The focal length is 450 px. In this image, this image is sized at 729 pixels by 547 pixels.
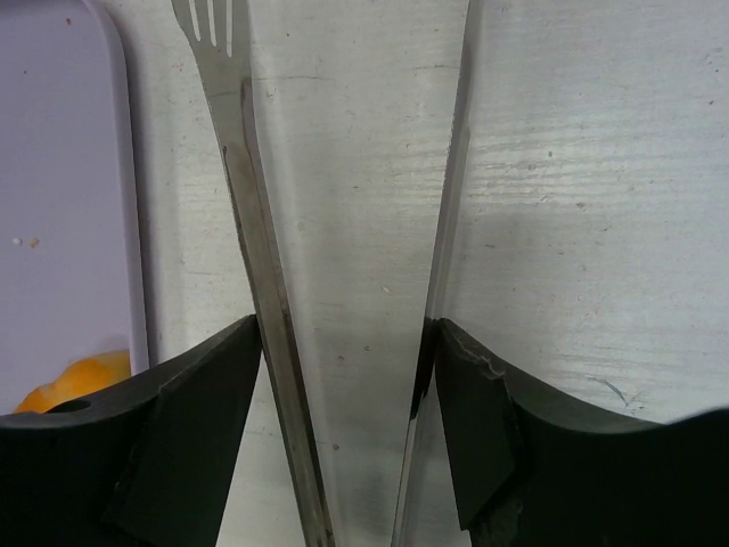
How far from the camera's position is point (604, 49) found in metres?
0.129

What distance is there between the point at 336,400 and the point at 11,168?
0.173 metres

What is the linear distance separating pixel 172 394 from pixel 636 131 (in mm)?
141

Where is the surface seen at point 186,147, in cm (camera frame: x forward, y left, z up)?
(17.1, 6.9, 5.1)

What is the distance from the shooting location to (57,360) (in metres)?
0.197

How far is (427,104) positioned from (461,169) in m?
0.024

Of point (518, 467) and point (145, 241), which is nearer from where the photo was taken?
point (518, 467)

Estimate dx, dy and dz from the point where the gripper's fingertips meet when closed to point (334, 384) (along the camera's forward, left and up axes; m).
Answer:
(0.016, 0.005, -0.022)

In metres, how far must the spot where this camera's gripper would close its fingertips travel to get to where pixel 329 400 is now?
0.034

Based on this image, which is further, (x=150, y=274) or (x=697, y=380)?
(x=150, y=274)

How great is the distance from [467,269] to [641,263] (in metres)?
0.051

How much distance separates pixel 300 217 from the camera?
161 millimetres

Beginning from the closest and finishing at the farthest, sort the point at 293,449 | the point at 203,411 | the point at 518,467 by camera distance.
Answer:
1. the point at 518,467
2. the point at 203,411
3. the point at 293,449

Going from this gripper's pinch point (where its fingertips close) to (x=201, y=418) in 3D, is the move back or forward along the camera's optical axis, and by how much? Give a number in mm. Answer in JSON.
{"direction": "back", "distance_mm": 52}

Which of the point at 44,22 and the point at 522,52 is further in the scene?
the point at 44,22

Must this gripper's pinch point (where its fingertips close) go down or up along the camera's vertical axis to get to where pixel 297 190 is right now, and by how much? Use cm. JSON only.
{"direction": "up", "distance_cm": 4.9}

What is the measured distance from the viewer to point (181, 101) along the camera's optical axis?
0.555 feet

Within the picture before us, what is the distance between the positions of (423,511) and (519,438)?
108 mm

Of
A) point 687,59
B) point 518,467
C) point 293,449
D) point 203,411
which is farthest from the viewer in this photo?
point 293,449

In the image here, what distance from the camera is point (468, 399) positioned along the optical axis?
0.337 feet

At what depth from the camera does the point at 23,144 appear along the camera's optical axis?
189 millimetres

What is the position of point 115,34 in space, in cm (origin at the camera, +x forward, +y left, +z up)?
(16.8, 9.5, 9.3)

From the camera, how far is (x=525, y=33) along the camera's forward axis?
135 millimetres

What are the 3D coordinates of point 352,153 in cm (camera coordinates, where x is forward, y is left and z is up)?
(15.3, 0.4, 4.4)

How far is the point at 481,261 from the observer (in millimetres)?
146

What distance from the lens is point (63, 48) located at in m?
0.178

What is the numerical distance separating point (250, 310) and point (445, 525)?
0.107 metres
